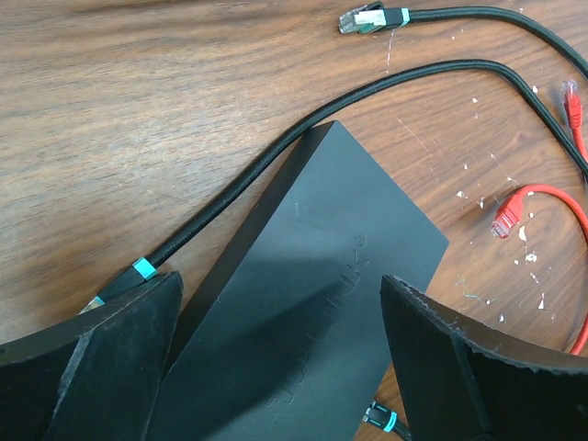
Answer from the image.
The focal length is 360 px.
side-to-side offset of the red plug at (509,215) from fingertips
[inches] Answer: right 5.9 inches
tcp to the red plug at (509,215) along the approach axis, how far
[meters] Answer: 0.082 meters
